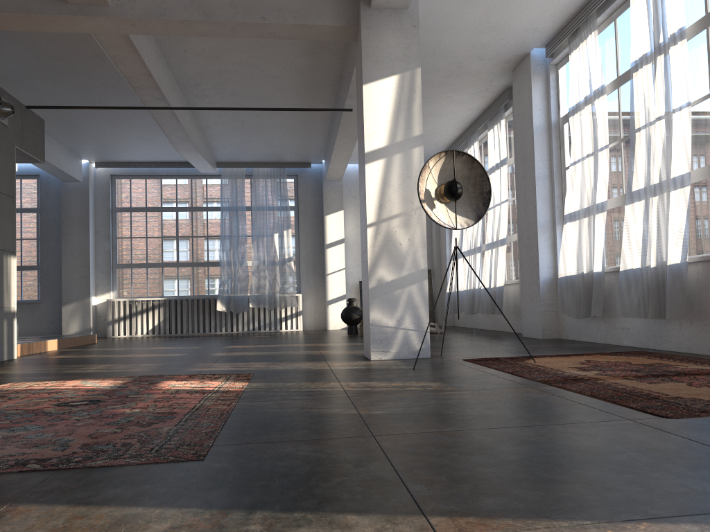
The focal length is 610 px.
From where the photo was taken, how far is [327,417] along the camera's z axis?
114 inches

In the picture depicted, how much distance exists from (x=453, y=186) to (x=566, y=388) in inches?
97.0

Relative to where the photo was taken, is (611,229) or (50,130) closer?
(611,229)

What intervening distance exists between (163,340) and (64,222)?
14.4 feet

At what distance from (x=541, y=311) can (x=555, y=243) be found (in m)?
0.95

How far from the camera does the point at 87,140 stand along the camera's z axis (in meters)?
12.1

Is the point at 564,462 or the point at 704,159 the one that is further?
the point at 704,159

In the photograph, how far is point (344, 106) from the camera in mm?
9023

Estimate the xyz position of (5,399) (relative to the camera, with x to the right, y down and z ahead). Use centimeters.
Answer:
(-231, 74, 379)

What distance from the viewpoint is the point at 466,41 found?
8082 mm

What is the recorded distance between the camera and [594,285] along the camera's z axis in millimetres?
6999

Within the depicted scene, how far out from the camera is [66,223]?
44.8ft

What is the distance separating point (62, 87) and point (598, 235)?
801cm

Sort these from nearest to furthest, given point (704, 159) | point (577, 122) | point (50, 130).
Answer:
point (704, 159), point (577, 122), point (50, 130)

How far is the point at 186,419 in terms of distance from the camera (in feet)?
9.65

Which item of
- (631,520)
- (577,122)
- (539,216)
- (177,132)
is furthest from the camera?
(177,132)

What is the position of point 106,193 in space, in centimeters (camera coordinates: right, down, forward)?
(-633, -198, 1415)

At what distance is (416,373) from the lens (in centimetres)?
467

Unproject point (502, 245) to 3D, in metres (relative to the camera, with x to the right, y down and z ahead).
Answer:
(2.03, -0.57, 10.28)

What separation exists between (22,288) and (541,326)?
38.0ft

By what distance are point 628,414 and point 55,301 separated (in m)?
14.0

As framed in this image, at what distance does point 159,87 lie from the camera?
26.6ft

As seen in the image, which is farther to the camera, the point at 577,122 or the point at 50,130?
the point at 50,130
